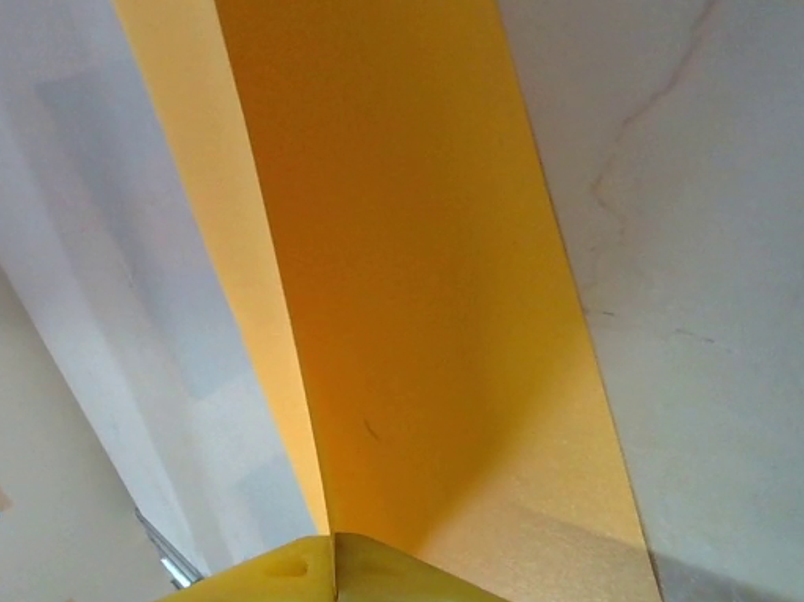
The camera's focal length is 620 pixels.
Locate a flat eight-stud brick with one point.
flat eight-stud brick not visible
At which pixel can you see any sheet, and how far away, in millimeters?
409,282, 92 millimeters
